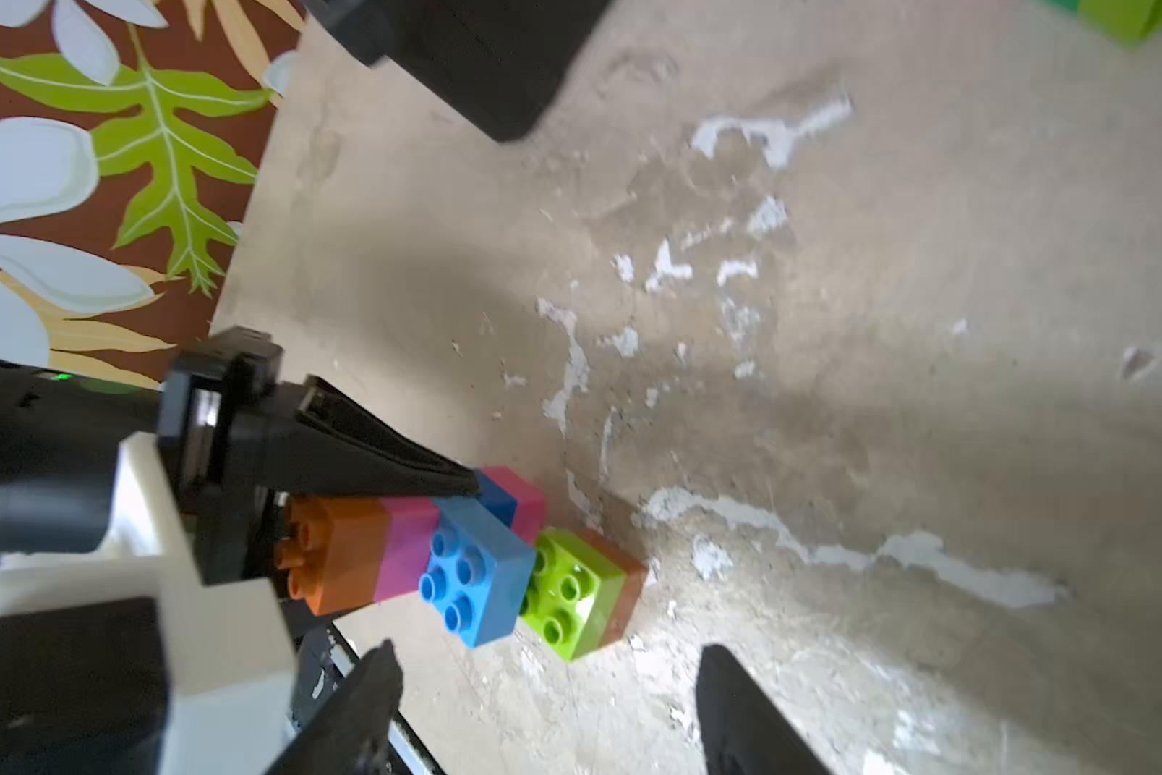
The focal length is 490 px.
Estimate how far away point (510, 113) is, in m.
0.269
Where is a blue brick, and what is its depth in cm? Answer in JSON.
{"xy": [474, 581], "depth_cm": 15.8}
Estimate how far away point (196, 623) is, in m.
0.093
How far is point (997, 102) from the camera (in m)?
0.156
